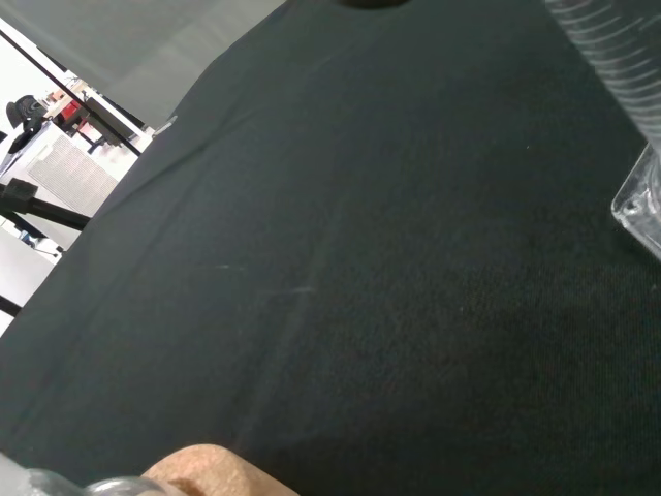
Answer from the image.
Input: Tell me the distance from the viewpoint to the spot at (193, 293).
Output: About 0.359 metres.
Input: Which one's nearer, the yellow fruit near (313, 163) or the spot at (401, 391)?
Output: I can't find the yellow fruit in this picture.
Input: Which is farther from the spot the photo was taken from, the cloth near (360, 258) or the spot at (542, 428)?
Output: Probably the cloth near (360, 258).
